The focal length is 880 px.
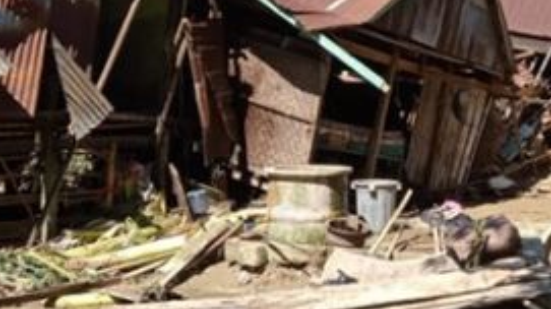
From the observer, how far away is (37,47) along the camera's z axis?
1004 cm

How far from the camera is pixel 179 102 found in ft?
41.2

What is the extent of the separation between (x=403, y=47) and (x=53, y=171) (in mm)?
5538

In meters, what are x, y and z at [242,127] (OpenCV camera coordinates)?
(-0.45, -0.40, 12.64)

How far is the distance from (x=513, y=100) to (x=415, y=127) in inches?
168

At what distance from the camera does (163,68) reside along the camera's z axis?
12393mm

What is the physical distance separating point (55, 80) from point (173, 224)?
228cm

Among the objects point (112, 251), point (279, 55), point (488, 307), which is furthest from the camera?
point (279, 55)

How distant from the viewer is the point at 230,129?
40.3ft

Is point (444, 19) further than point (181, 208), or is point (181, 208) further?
point (444, 19)

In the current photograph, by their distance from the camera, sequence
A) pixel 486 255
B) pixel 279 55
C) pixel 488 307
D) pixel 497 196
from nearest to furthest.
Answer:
pixel 488 307 → pixel 486 255 → pixel 279 55 → pixel 497 196

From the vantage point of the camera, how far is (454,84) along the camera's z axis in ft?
49.6

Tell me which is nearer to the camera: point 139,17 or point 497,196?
point 139,17

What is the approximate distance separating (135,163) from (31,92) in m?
2.30

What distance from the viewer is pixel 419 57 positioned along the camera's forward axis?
1416 centimetres

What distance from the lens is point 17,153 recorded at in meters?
10.5

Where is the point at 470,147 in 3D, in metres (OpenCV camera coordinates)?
(3.60, -0.12, 15.95)

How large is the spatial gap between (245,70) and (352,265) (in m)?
5.28

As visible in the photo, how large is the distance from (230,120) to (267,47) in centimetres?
118

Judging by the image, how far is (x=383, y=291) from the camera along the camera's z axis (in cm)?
661

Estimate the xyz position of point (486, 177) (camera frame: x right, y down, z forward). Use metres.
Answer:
(4.09, 0.46, 16.77)

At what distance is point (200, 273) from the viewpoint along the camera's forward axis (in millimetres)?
9462

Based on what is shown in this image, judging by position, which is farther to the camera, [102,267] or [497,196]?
[497,196]
